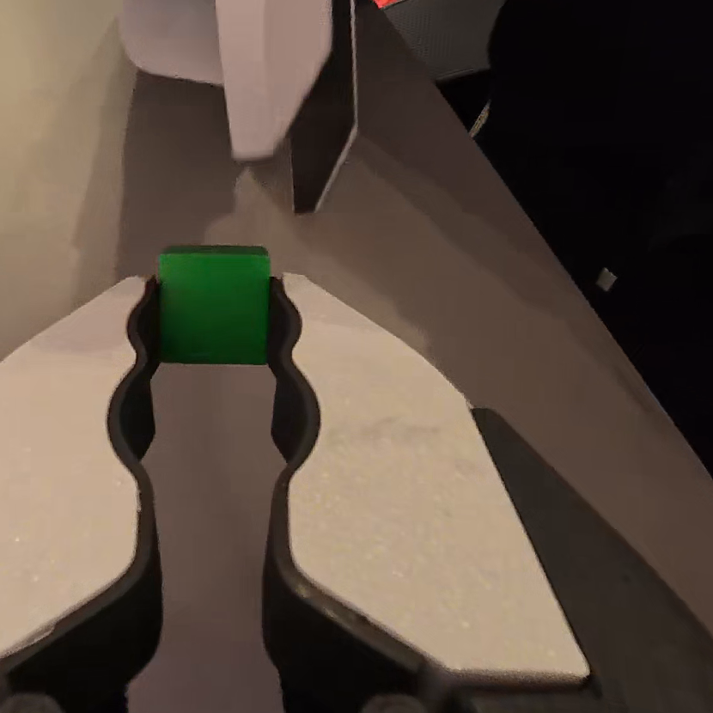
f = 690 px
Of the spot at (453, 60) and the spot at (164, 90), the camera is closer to the spot at (164, 90).
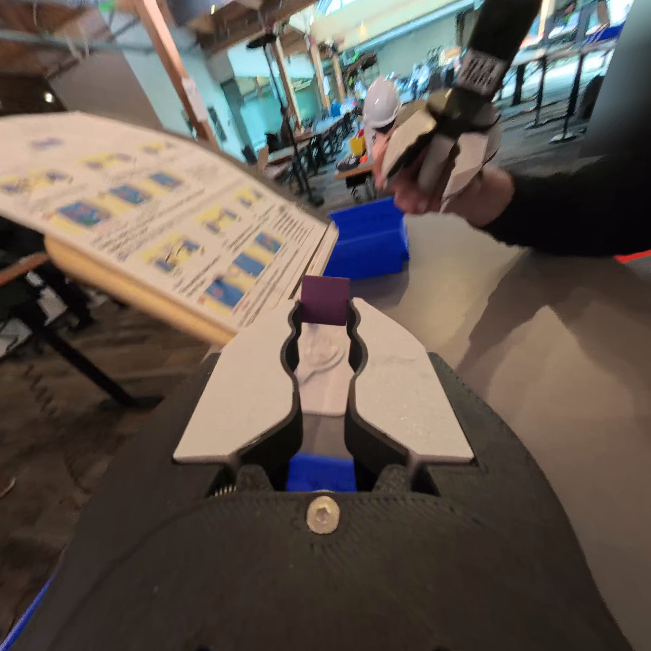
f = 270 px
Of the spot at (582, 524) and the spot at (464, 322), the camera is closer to the spot at (582, 524).
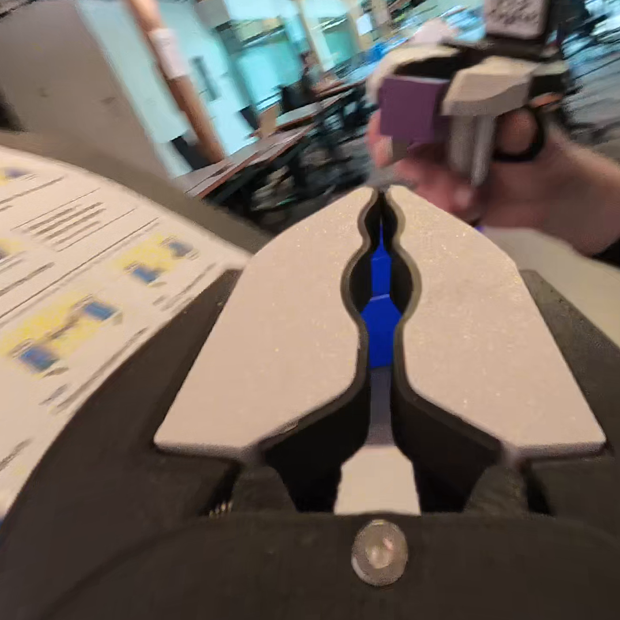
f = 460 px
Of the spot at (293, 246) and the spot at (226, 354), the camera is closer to the spot at (226, 354).
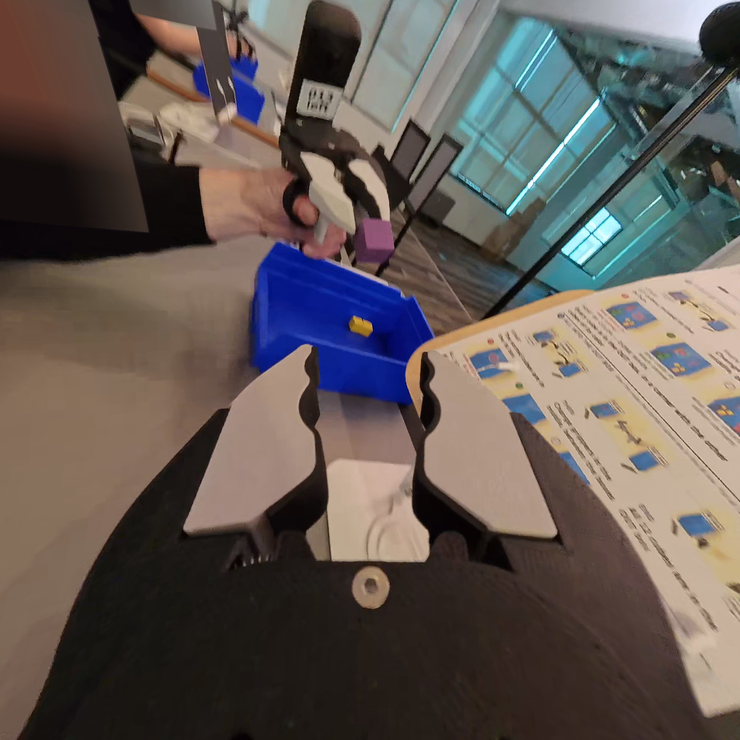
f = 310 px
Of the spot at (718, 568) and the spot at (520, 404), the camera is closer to the spot at (718, 568).
